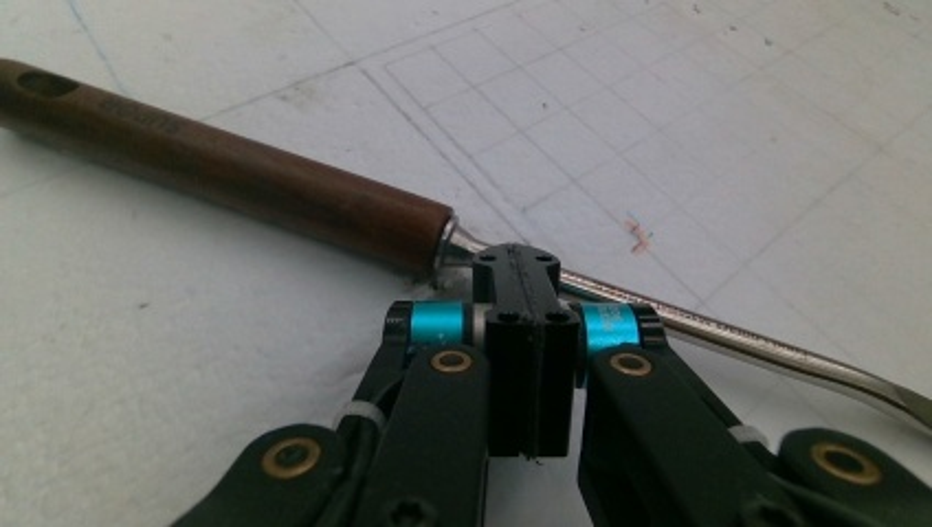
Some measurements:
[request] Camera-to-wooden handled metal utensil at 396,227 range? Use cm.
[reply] approximately 11.1 centimetres
